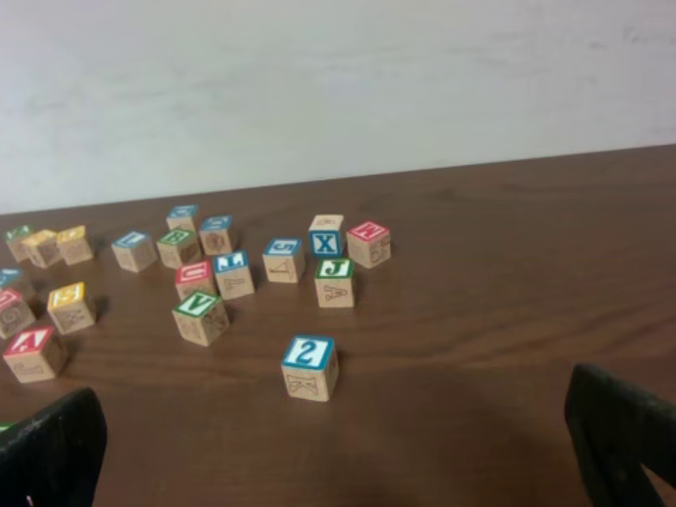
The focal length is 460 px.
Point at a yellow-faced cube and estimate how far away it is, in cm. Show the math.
Pixel: (69, 304)
Edges: (64, 288), (78, 329)
Apparent span = √((78 − 64)² + (329 − 288)²) = 43 px
True span ≈ 3.9 cm
Depth = focal length × true span / apparent span = 460 × 3.9 / 43 = 41.7 cm
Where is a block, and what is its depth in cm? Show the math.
Pixel: (311, 357)
Edges: (310, 337), (310, 399)
Apparent span = 399 − 337 = 62 px
True span ≈ 4.1 cm
Depth = focal length × true span / apparent span = 460 × 4.1 / 62 = 30.4 cm
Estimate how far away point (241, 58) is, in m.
0.545
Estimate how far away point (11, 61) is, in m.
0.560
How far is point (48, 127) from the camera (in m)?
0.601
